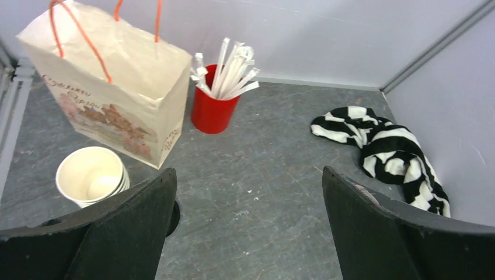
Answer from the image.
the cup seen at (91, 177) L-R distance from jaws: left by 10.4 inches
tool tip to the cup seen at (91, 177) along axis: 5.5 inches
